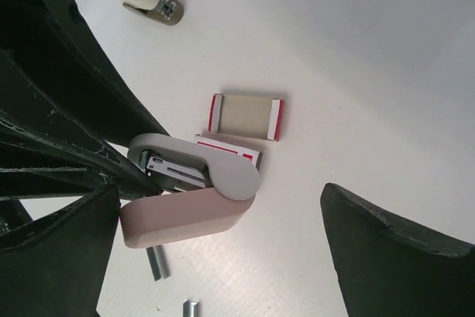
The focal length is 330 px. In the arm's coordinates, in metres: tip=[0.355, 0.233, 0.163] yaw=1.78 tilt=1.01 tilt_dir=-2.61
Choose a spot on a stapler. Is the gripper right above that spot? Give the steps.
Stapler: pixel (211, 178)
Where the gripper would land: (225, 188)
Offset right in the image ≈ -0.008 m
Offset up in the image ≈ 0.005 m
Image right, in the arm's axes = (cos(yaw), sin(yaw)) = (cos(1.78), sin(1.78)) = (-0.208, 0.978)
Image up, in the arm's axes = (-sin(yaw), cos(yaw)) = (-0.978, -0.208)
Move = offset right · image right + offset up · image up = -0.008 · (-0.208, 0.978) + 0.005 · (-0.978, -0.208) = (-0.003, -0.009) m
Target = tip + move = (0.355, 0.233) + (-0.003, -0.009) = (0.352, 0.224) m
Distance to move = √((-0.003)² + (-0.009)²) = 0.009 m
Lined up (within 0.02 m)? 0.009 < 0.02, so yes
